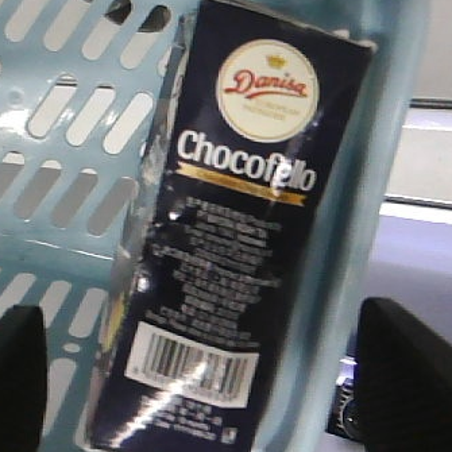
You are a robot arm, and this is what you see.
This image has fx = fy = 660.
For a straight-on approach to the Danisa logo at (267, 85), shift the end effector 0.6 inches right and 1.6 inches up.
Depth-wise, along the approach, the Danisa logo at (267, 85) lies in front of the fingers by 1.3 inches.
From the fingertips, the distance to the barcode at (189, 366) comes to 1.4 inches.
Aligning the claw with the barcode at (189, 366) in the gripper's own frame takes 0.1 inches left and 0.9 inches down.
